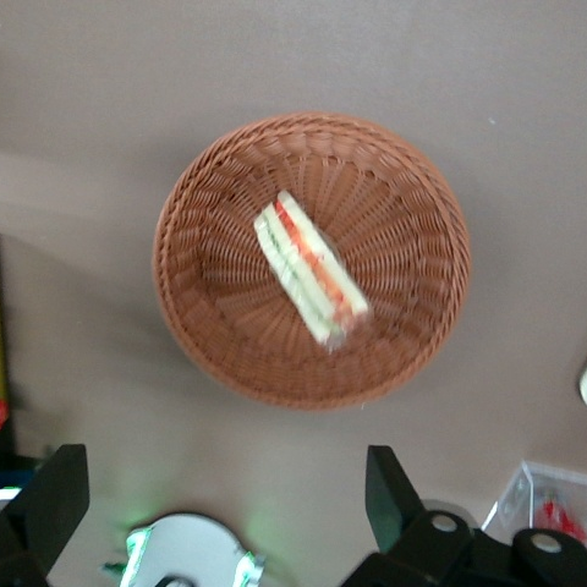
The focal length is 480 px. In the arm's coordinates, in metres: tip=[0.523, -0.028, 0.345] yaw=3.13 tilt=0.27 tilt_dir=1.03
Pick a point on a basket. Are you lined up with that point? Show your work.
Basket: at (367, 188)
Spot straight below the gripper: (293, 236)
Error right in the picture: about 0.065 m
Error up in the picture: about 0.035 m
Picture right, in the arm's axes = (cos(yaw), sin(yaw)) = (cos(3.13), sin(3.13)) = (-1.000, 0.012)
Picture up, in the arm's axes = (-sin(yaw), cos(yaw)) = (-0.012, -1.000)
Move = error right * picture right + error up * picture up = 0.065 * (-1.000, 0.012) + 0.035 * (-0.012, -1.000) = (-0.065, -0.034) m
Goal = tip + move = (0.523, -0.028) + (-0.065, -0.034) = (0.458, -0.062) m
Length of the move = sqrt((-0.065)^2 + (-0.034)^2) = 0.073 m
Lined up (within 0.02 m)? 0.073 >= 0.02, so no
